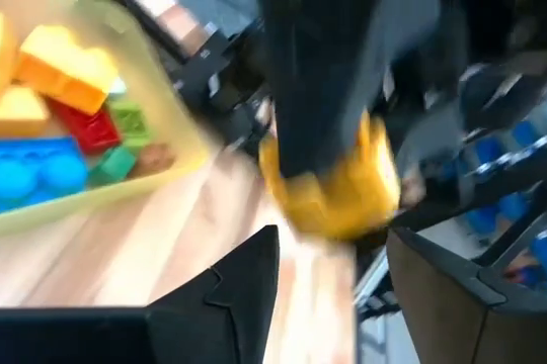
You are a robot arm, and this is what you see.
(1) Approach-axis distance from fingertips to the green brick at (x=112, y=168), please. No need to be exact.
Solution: I'd say 18 cm.
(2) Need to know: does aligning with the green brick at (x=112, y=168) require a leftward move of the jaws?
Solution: Yep.
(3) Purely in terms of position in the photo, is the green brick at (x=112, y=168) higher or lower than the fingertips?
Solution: The green brick at (x=112, y=168) is higher in the photo.
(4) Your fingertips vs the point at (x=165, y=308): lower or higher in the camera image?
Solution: The fingertips are higher in the camera image.
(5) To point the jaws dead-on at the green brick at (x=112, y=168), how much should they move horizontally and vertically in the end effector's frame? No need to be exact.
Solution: Go 18 cm left and 3 cm down.
